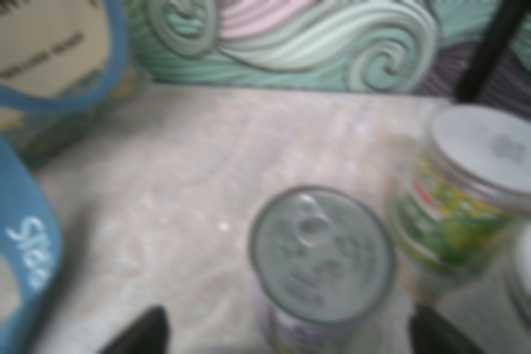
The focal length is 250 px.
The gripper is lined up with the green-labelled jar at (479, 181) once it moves 11 centimetres right and 2 centimetres up.
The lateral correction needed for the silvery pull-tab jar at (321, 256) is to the right.
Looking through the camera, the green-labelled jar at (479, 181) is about 15 centimetres away.
